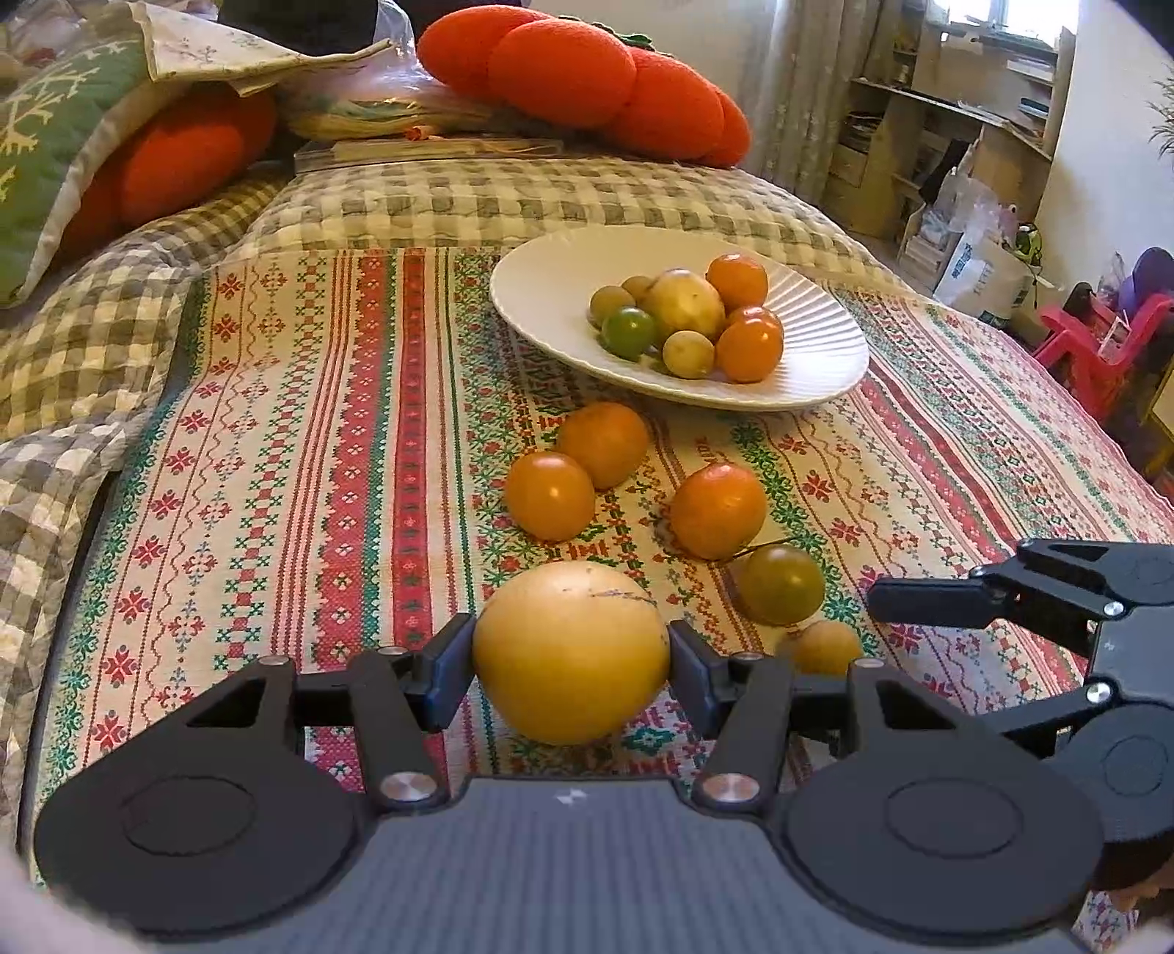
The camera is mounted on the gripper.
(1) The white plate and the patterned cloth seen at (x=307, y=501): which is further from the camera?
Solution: the white plate
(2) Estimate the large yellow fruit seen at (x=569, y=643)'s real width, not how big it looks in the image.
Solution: 4.8 cm
